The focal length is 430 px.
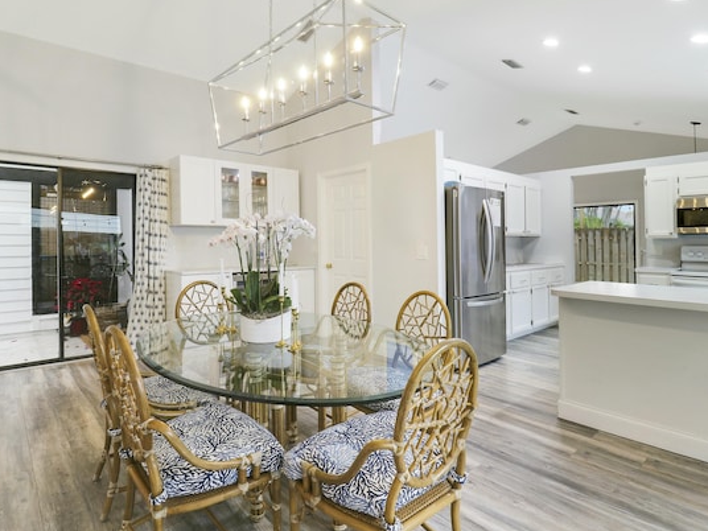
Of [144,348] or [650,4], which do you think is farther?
[650,4]

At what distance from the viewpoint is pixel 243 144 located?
5.55 metres

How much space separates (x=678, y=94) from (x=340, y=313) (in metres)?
3.99

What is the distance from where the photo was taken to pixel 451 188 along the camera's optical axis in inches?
161

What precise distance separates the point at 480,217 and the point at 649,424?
2.20m

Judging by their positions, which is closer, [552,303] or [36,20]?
[36,20]

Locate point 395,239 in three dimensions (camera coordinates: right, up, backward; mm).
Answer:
(424, 266, -4491)

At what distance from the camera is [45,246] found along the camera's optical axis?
4.44 meters

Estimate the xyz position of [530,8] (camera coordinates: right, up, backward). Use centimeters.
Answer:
(128, 187, -321)

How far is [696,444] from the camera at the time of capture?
2.52 m

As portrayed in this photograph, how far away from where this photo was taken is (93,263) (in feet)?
15.1

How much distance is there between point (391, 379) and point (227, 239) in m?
1.13

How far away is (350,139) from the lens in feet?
16.1

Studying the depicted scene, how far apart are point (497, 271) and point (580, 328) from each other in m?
1.54

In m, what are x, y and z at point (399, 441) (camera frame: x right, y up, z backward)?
(0.13, -0.50, -1.23)

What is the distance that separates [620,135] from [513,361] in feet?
12.9

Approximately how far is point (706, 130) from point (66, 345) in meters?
7.86

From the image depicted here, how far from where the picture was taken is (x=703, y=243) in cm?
557

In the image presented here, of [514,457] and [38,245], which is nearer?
[514,457]

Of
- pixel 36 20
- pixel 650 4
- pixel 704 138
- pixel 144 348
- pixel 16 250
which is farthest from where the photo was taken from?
pixel 704 138

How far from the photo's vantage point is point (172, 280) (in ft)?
15.4

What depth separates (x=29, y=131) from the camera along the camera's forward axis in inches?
159

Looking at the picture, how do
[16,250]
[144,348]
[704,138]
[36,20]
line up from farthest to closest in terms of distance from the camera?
[704,138], [16,250], [36,20], [144,348]
